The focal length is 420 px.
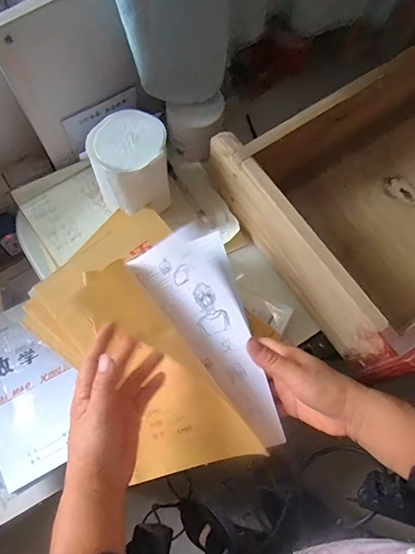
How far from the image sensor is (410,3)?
607 mm

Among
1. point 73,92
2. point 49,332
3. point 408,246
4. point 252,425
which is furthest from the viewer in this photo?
point 408,246

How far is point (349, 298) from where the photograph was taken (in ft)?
1.45

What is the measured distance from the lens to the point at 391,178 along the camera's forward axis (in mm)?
611

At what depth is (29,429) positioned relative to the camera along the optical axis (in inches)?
23.26

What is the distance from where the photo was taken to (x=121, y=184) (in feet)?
1.64

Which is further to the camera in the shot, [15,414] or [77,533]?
[15,414]

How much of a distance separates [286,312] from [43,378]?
15.03 inches

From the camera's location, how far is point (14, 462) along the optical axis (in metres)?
0.57

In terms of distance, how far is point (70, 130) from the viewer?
0.56m

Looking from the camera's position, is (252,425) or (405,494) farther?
(252,425)

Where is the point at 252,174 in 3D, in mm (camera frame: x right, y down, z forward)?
(51, -115, 486)

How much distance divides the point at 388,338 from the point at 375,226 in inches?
8.76

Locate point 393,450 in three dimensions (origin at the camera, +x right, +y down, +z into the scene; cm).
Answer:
(16.0, 15.0, 35.3)

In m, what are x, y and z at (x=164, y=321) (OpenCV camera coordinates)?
(-0.046, 0.048, 0.436)

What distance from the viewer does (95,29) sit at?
49.2 centimetres

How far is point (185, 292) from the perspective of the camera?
18.90 inches

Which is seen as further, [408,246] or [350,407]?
[408,246]

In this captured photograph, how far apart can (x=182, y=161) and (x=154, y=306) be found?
0.837ft

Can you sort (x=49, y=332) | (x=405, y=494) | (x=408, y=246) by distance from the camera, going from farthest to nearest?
1. (x=408, y=246)
2. (x=49, y=332)
3. (x=405, y=494)

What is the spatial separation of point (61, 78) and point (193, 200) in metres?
0.22

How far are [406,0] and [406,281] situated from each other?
377 mm

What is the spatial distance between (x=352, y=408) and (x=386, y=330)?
0.10m
